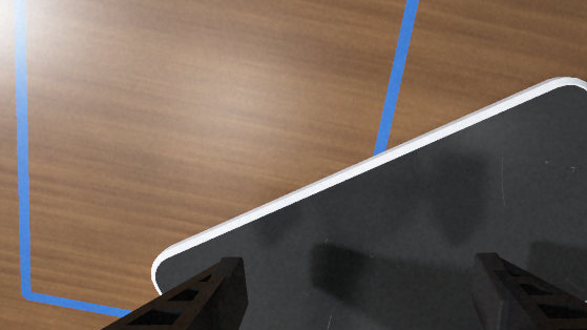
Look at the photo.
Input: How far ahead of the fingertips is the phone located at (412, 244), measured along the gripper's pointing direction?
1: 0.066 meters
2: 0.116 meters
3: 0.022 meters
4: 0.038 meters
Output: 3: 0.022 meters
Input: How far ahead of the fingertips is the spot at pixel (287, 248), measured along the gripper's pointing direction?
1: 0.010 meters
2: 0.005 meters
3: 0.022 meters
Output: 3: 0.022 meters
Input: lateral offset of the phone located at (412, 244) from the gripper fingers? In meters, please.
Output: 0.017 meters right
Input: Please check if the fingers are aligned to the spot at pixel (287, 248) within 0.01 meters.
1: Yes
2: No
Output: 2: No
